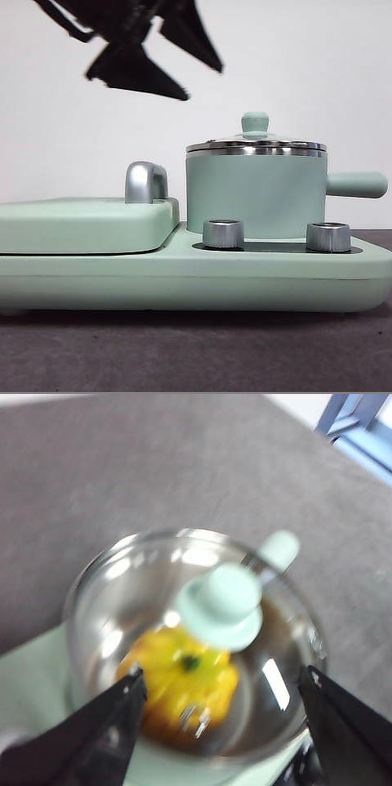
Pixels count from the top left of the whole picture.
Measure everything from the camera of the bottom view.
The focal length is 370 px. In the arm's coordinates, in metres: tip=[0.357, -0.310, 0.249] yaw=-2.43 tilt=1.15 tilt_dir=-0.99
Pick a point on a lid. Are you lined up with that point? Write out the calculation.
Lid: pixel (219, 604)
Where the gripper would land if lowered vertically: (185, 757)
Error right in the image ~ 0.005 m
Error up in the image ~ 0.061 m
Image right, in the arm's axes = (cos(yaw), sin(yaw)) = (cos(-2.43), sin(-2.43)) = (-0.757, -0.653)
Image up, in the arm's axes = (-sin(yaw), cos(yaw)) = (0.653, -0.757)
Move = error right * image right + error up * image up = 0.005 * (-0.757, -0.653) + 0.061 * (0.653, -0.757) = (0.036, -0.049) m
Target = tip + move = (0.357, -0.310) + (0.036, -0.049) = (0.393, -0.359) m
Distance to move = sqrt(0.036**2 + (-0.049)**2) = 0.061 m
Lined up (within 0.02 m)? 0.061 >= 0.02, so no
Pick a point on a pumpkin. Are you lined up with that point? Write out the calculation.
Pumpkin: pixel (181, 683)
Where the gripper would land if lowered vertically: (185, 757)
Error right in the image ~ 0.000 m
Error up in the image ~ 0.058 m
Image right, in the arm's axes = (cos(yaw), sin(yaw)) = (cos(-2.43), sin(-2.43)) = (-0.757, -0.653)
Image up, in the arm's axes = (-sin(yaw), cos(yaw)) = (0.653, -0.757)
Move = error right * image right + error up * image up = 0.000 * (-0.757, -0.653) + 0.058 * (0.653, -0.757) = (0.038, -0.044) m
Target = tip + move = (0.357, -0.310) + (0.038, -0.044) = (0.395, -0.354) m
Distance to move = sqrt(0.038**2 + (-0.044)**2) = 0.058 m
Lined up (within 0.02 m)? 0.058 >= 0.02, so no
